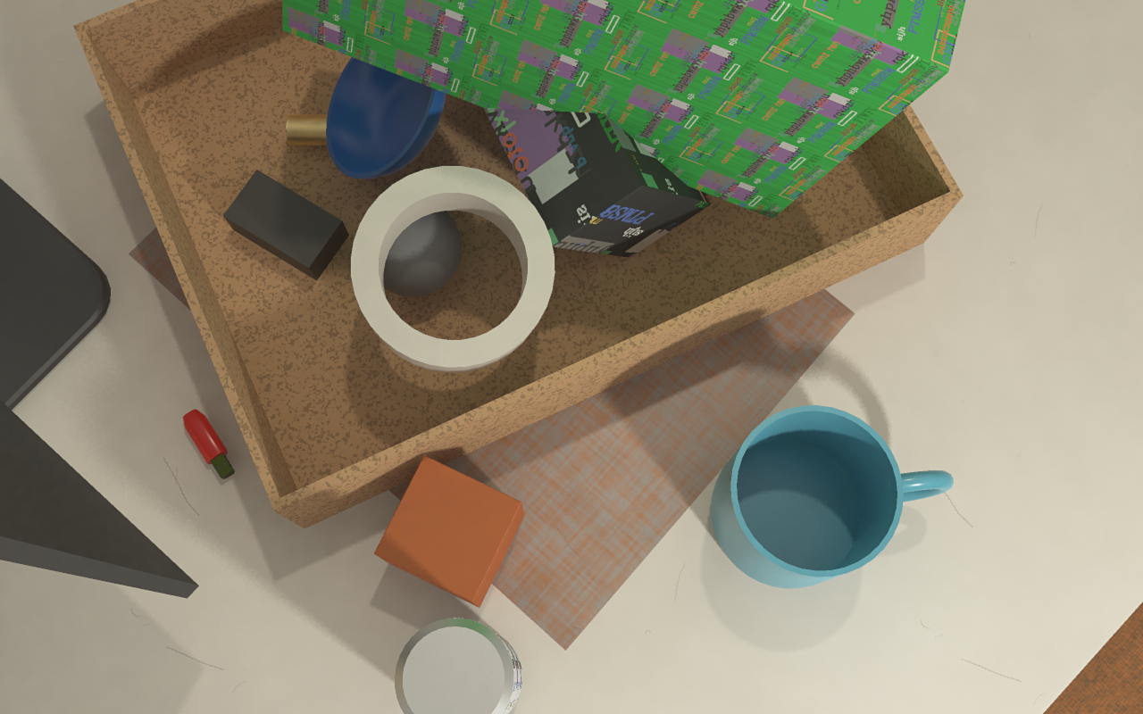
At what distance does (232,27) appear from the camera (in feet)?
2.435

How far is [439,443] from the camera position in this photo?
2.109ft

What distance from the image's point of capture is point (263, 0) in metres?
0.732

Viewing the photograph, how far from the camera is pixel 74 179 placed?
2.431 ft

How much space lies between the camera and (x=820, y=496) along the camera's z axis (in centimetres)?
69.2

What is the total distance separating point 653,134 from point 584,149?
0.120ft

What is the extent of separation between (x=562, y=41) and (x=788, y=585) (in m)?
0.312

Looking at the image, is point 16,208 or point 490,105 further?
point 16,208

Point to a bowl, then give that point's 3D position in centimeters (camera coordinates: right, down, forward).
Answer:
(379, 120), at (-11.4, -14.0, 72.6)

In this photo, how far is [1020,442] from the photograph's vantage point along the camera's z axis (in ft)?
2.315

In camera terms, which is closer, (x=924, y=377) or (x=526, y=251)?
(x=526, y=251)

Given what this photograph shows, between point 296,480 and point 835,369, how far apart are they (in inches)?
12.44

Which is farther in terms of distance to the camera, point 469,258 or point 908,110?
point 469,258

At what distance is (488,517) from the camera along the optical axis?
635 mm

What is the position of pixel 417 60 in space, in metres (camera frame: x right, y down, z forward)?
(-0.080, -0.154, 0.637)

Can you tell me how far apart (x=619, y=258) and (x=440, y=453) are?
161mm

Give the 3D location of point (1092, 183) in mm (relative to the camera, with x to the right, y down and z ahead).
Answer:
(317, -106, 746)

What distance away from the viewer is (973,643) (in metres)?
0.677
